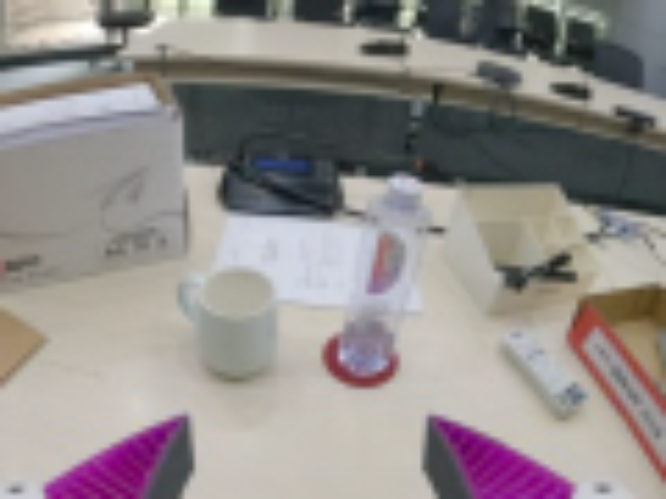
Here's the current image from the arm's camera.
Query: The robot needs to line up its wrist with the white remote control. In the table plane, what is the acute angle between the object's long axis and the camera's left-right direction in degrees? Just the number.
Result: 61
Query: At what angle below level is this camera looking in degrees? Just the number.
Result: 35
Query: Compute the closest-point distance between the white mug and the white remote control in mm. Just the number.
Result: 294
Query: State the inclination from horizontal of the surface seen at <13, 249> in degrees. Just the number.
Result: 90
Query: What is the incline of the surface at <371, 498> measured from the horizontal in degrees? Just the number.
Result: 0
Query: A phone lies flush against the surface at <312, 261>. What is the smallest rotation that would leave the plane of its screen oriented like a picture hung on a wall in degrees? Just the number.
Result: 90
